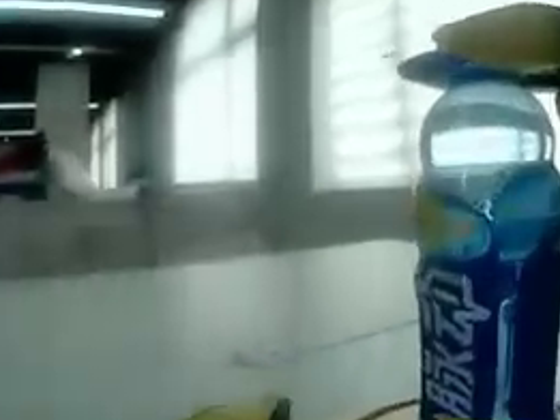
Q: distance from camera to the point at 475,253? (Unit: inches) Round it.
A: The point at 475,253 sits about 6 in away.
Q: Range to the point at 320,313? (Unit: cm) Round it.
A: It's roughly 57 cm from the lens.
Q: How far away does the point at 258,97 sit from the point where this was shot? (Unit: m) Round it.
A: That's 2.86 m.
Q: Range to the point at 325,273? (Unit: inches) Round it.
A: It's about 34 in away.
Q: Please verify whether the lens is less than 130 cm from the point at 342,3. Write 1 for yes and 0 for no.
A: 0
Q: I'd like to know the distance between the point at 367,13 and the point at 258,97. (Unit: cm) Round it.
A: About 104 cm, straight-line.
